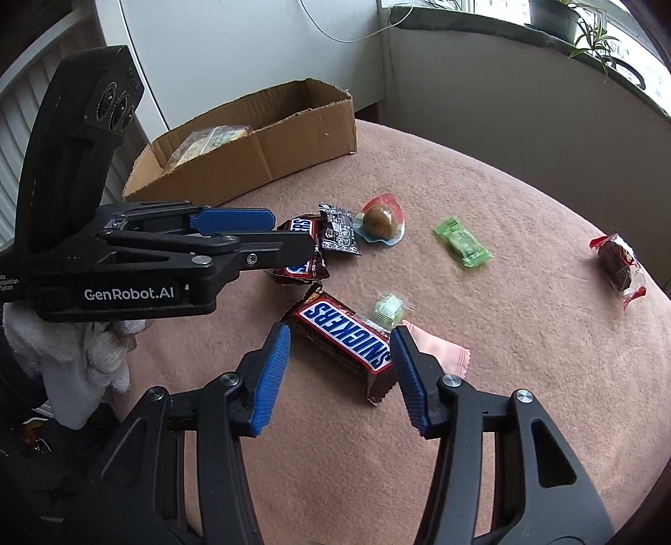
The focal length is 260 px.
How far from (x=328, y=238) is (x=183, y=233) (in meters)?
0.100

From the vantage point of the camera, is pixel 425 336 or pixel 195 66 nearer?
pixel 425 336

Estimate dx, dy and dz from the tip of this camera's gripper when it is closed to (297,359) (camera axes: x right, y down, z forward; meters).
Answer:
(-0.025, 0.020, 0.018)

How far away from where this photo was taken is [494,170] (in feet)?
0.756

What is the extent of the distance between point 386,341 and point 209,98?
1.563 feet

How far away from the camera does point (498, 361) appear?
129 mm

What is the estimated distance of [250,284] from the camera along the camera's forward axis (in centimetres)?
18.3

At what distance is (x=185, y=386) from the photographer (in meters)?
0.140

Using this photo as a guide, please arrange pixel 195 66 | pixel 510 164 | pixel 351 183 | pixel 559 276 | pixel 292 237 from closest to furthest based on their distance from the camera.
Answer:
pixel 292 237
pixel 559 276
pixel 351 183
pixel 195 66
pixel 510 164

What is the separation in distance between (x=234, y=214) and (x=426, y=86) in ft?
2.281

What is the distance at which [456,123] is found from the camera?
1.928 feet

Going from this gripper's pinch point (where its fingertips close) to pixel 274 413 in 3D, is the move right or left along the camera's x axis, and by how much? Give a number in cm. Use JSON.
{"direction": "left", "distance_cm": 3.7}

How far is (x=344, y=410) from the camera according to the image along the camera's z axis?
12.6 centimetres

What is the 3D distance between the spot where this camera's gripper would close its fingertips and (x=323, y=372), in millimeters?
30

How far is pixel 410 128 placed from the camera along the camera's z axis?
2.350 feet

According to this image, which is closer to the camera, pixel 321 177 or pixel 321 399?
pixel 321 399

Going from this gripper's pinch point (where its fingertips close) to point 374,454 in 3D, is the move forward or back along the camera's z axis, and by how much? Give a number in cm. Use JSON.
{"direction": "back", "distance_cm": 2.0}

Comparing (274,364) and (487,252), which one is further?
(487,252)

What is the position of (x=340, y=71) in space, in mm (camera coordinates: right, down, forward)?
(8, -490, 521)

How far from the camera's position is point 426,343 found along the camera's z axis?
0.443 ft

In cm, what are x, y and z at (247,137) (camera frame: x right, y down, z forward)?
(-8.0, -11.4, 20.1)

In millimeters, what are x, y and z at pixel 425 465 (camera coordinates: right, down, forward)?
(47, 107, 101)

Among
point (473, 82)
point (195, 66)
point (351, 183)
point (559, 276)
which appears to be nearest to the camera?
point (559, 276)

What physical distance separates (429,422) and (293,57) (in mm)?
613

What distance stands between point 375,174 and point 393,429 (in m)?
0.217

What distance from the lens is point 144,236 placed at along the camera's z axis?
0.084 m

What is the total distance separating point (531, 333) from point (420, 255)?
0.100 m
